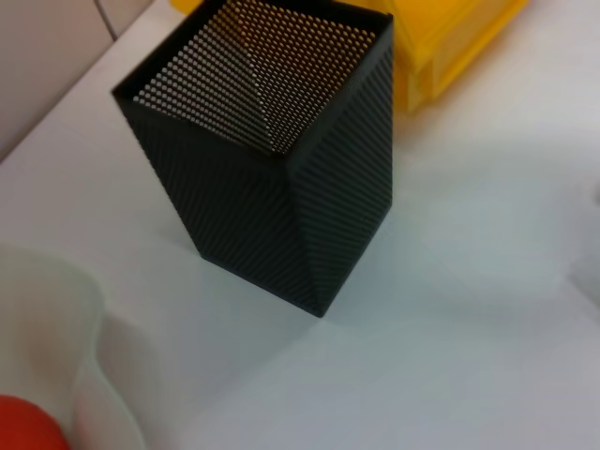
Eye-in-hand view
1. Estimate the camera's range to the plate @ <56, 319>. Roughly is fine.
234 mm
2. what depth is point <299, 415> at
Roughly is fine.
238 mm
3. Of point <421, 250> and point <572, 49>, which one is farther from the camera?
point <572, 49>
4. 700 mm — is point <49, 238> closer than that to the camera?
yes
5. What's the range from the camera to point <584, 292>? Roughly is fine.
249 mm
6. Depth estimate for point <102, 207>, please. Roughly is fine.
312 mm
7. Taking depth into account, what's the distance between the plate @ <56, 319> and point <421, 250>? Roughly is fine.
163 mm
8. Could you work out the distance between point <299, 415> and point <584, 292>? Roughly is fine.
133 mm
